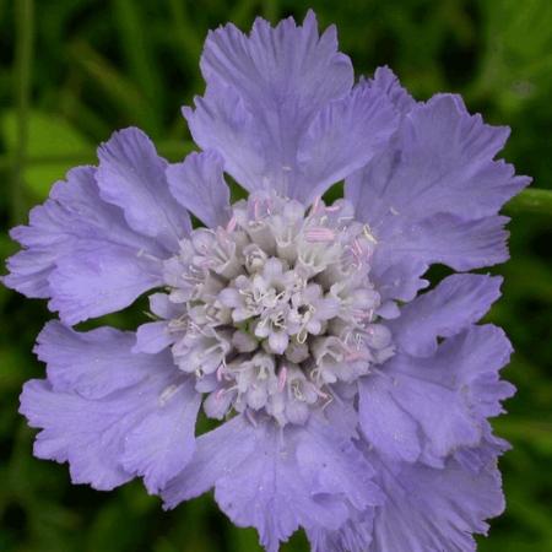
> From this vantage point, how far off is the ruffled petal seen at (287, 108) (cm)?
About 16.0 centimeters.
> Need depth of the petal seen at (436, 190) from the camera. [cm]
Estimated at 16.0 centimeters.
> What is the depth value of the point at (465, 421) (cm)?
It's about 15.1 centimeters away.
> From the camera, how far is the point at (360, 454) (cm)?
The point at (360, 454) sits about 15.6 centimeters away.
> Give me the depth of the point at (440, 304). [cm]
It's roughly 15.6 centimeters from the lens.
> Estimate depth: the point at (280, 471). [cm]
Depth: 15.8 centimeters.
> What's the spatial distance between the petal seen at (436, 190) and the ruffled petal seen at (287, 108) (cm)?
Approximately 1.8 centimeters.
